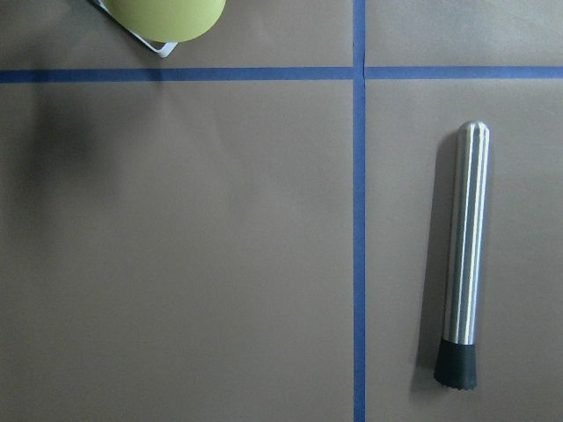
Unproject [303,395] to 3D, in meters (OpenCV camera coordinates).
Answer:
(0.018, 0.152, 0.343)

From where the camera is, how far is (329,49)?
0.32 m

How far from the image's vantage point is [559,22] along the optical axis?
32.5 cm

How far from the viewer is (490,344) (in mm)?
344

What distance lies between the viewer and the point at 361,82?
325 mm

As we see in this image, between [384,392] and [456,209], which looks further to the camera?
[384,392]

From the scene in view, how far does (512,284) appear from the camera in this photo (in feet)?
1.12

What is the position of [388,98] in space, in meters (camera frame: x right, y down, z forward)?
(0.085, -0.091, 0.327)

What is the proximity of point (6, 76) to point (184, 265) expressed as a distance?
0.660 feet

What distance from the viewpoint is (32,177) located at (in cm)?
32.3

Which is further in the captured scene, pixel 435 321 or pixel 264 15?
pixel 435 321

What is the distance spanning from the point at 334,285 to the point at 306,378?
0.270 ft

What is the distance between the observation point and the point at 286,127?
1.070 feet

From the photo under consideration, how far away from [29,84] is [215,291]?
218 mm

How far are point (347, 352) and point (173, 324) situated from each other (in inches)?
5.71

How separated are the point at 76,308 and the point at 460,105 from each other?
0.35 meters

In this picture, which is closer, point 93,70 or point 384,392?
point 93,70

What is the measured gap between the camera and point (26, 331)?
1.088 ft

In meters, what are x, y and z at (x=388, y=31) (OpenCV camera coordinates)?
(0.084, -0.144, 0.323)

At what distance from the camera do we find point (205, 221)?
330mm

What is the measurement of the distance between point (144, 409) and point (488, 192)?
1.102 ft
